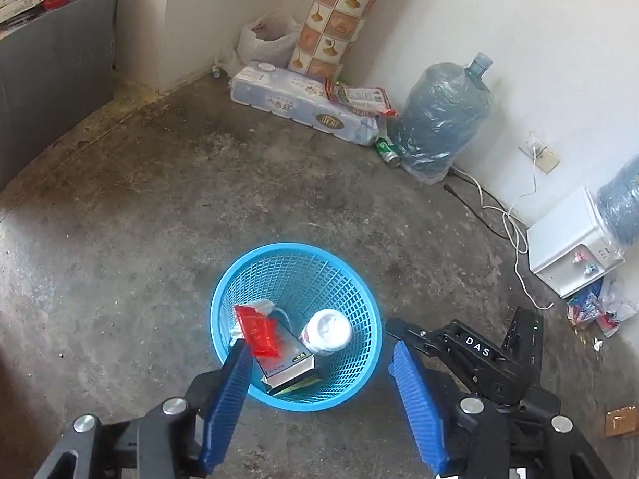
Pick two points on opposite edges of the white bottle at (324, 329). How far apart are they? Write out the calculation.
Physical size: about 6.9 cm
Edge pixels: (311, 317), (343, 348)
Size in pixels = sqrt((343 - 311)^2 + (348 - 317)^2) = 45 px
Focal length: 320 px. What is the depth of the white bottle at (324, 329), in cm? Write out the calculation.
Distance from the camera = focal length * physical size / size in pixels = 320 * 6.9 / 45 = 49.1 cm
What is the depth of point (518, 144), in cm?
101.7
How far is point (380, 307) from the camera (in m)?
0.759
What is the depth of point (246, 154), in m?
0.841
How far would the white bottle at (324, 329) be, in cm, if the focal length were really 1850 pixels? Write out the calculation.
Distance from the camera = focal length * physical size / size in pixels = 1850 * 6.9 / 45 = 283.7 cm
